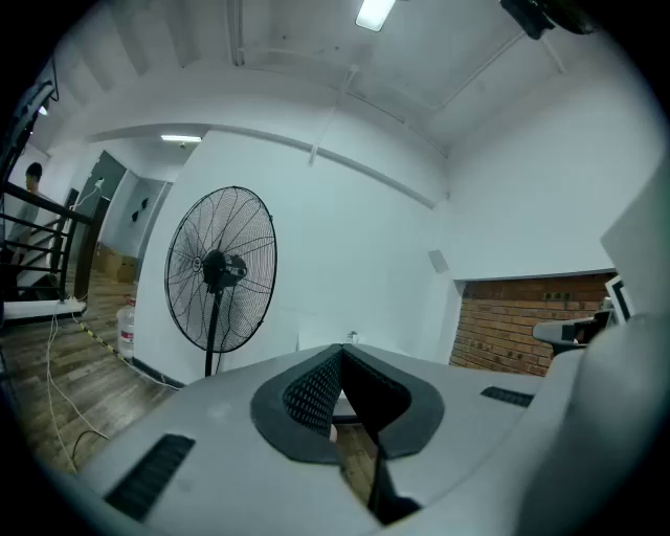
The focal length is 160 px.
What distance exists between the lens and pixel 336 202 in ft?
3.645

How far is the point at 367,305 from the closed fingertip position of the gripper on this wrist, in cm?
104.5

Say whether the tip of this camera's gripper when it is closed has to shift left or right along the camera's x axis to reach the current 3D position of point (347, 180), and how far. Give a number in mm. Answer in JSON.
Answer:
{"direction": "right", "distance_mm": 82}

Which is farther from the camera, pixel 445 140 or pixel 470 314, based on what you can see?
pixel 445 140

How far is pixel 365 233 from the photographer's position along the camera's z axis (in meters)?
1.152

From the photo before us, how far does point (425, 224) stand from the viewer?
52.32 inches

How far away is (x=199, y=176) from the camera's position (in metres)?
0.848

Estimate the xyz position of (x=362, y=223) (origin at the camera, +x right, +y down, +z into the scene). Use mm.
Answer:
(204, -332, 1152)

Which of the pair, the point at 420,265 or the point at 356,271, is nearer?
the point at 356,271

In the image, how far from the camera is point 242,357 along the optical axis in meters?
0.851

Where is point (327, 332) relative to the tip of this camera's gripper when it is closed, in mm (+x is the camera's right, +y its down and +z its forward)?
(-65, 382, 902)

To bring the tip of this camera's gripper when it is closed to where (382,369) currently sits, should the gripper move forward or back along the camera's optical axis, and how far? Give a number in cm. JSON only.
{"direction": "back", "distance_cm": 3.9}

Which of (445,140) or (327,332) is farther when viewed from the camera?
(445,140)

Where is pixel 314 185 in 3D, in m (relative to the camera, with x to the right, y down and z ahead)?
(-0.154, -0.602, 1.078)

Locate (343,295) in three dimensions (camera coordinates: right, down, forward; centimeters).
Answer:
(5.7, 19.3, 106.6)

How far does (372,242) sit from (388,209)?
1.121 ft

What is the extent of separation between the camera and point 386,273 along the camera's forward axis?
1170mm

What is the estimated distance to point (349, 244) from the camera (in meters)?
1.108

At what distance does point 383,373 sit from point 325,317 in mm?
996

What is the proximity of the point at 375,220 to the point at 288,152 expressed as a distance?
871 mm

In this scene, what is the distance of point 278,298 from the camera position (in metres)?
0.954

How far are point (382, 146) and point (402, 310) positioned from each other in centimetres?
146.8

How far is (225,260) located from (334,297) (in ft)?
2.251

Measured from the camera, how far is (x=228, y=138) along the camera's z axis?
916mm

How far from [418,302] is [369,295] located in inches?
18.95
